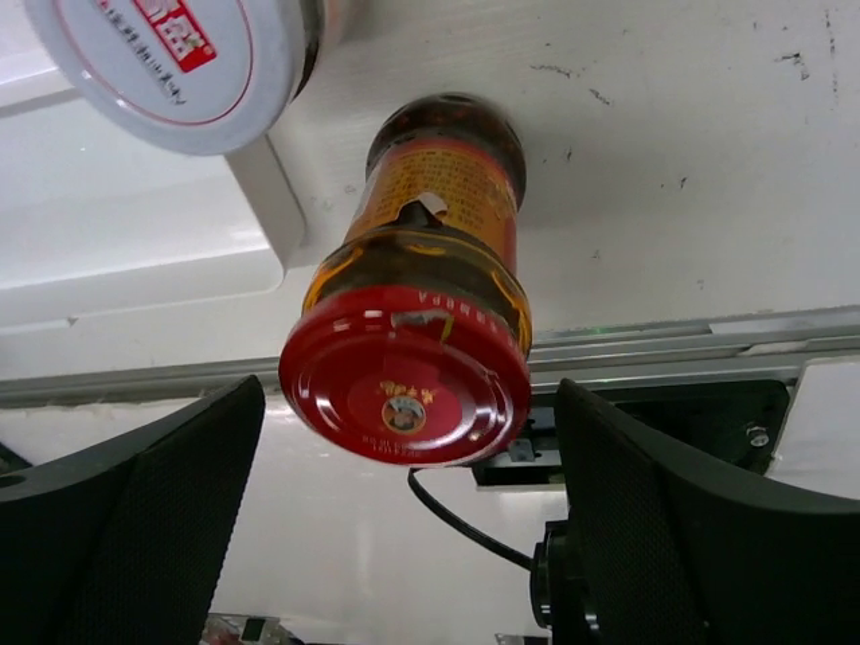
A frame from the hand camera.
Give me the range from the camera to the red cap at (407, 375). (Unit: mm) around 127mm
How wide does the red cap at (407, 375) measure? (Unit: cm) around 6.1cm
